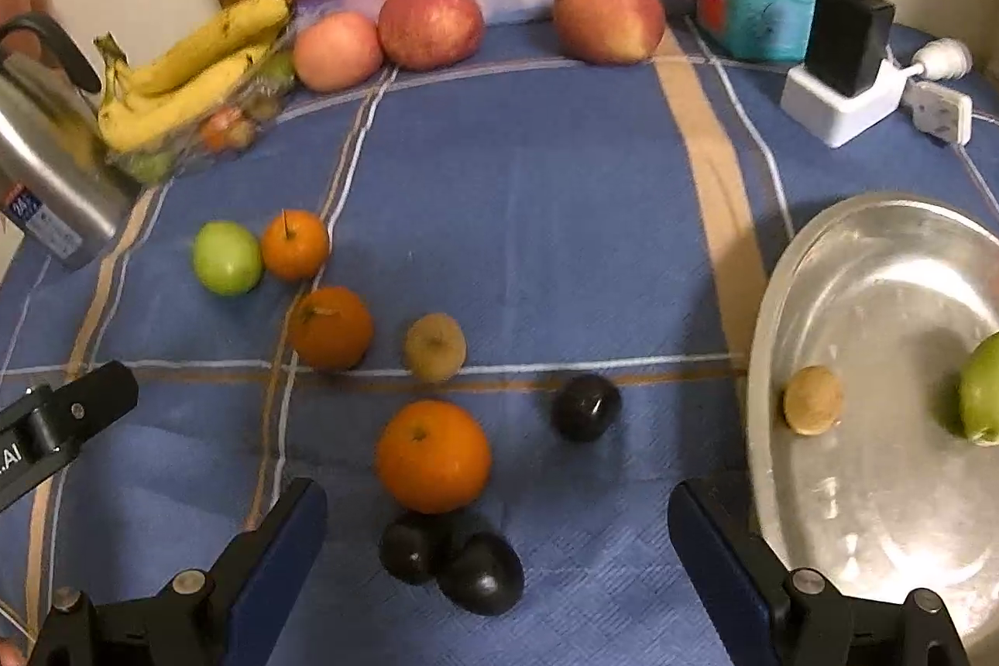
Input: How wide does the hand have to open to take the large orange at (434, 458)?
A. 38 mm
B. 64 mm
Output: A
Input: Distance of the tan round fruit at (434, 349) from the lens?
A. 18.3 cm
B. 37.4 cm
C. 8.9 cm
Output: A
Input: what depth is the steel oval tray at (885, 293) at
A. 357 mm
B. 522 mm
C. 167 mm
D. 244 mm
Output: C
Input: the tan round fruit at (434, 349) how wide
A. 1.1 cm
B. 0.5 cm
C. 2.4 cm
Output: C
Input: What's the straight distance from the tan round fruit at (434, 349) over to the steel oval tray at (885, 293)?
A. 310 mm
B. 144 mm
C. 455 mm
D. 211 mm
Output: D
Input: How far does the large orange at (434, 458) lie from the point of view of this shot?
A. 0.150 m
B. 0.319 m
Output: A
